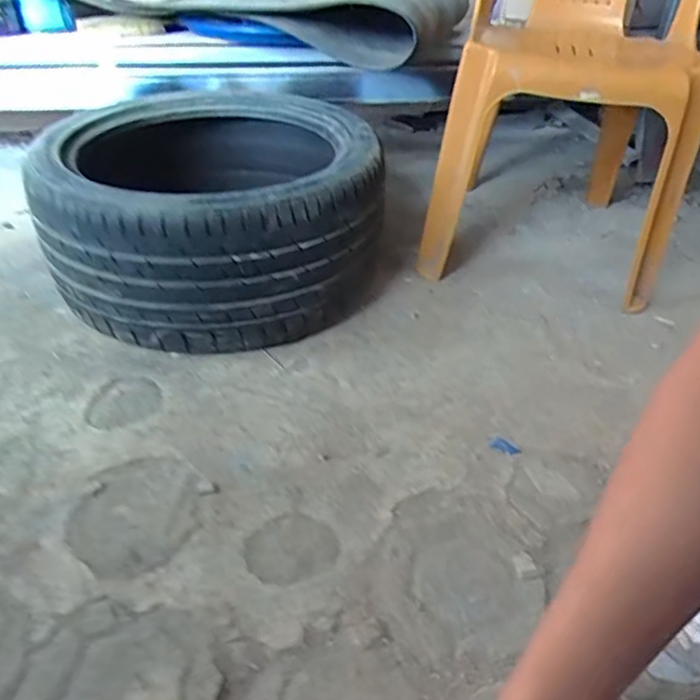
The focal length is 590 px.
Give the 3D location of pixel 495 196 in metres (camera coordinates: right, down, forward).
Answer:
(0.355, -0.373, 1.437)

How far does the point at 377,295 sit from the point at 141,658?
0.73m

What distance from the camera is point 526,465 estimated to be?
2.683 ft

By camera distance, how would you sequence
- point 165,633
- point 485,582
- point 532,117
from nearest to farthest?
point 165,633, point 485,582, point 532,117

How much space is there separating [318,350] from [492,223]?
0.59 metres

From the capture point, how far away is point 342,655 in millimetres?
601

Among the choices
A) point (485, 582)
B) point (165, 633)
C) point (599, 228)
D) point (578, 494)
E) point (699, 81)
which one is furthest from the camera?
point (599, 228)

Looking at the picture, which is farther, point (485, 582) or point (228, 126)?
point (228, 126)

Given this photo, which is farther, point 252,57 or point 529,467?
point 252,57

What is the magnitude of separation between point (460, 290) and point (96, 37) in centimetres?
92.2

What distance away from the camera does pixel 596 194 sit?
140.3 cm

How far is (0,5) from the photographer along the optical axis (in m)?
1.24

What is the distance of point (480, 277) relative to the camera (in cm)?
121.1

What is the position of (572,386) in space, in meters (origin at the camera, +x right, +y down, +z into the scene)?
(0.360, 0.060, 0.959)

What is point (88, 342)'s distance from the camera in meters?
0.98

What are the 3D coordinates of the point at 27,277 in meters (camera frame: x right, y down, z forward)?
(-0.625, -0.141, 1.148)

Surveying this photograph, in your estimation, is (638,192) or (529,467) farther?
(638,192)

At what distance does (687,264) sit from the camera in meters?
1.38

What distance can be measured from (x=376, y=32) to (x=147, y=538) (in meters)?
1.03

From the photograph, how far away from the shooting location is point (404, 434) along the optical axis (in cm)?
85.9

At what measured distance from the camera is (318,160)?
135.9 cm

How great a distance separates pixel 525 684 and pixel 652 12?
155.6 centimetres

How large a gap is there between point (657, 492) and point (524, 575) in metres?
0.46
